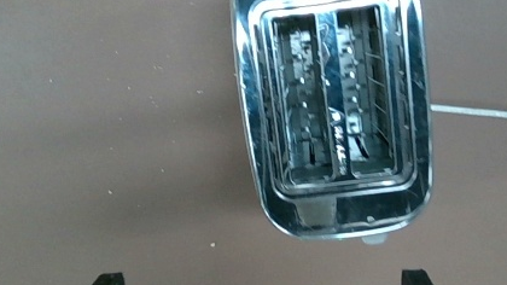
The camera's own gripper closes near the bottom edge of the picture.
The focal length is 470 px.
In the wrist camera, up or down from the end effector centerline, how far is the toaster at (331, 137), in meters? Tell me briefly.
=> Roughly 0.011 m up.
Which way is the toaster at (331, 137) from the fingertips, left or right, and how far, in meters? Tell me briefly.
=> Roughly 0.043 m to the right.
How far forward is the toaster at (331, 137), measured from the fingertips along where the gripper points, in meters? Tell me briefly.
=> 0.226 m.
